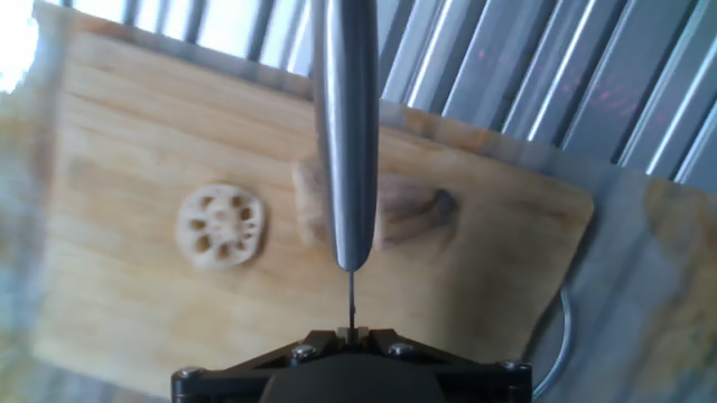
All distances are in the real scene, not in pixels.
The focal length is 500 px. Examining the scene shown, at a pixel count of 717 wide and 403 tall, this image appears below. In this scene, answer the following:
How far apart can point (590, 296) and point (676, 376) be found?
9.2 centimetres

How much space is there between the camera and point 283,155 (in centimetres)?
32.0

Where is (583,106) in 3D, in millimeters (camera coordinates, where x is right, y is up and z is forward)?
(140, 57, 322)

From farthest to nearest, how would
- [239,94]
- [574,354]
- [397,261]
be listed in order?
[574,354] → [397,261] → [239,94]

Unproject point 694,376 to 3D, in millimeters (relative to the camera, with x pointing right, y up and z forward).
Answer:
(239, -129, 364)

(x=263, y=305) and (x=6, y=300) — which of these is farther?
(x=6, y=300)

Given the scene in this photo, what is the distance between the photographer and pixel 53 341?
36.2 cm

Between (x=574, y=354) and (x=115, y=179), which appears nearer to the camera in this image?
(x=115, y=179)

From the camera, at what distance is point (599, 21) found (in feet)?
1.012

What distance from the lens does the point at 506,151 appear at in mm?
329

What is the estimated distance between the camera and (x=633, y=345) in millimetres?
359

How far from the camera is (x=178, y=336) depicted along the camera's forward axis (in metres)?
0.356

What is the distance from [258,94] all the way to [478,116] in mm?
140

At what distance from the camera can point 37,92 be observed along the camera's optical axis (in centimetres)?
33.4

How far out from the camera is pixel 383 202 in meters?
0.311

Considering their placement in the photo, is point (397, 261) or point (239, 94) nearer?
point (239, 94)

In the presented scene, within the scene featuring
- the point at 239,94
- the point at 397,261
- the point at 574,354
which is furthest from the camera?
the point at 574,354

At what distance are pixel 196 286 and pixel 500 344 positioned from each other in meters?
0.211

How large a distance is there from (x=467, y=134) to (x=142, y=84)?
0.206m

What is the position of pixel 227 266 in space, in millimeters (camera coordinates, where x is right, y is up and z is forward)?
(-86, -45, 326)

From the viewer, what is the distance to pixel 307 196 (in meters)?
0.306

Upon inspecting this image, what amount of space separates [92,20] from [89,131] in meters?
0.070

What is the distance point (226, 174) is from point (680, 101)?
29.0 centimetres
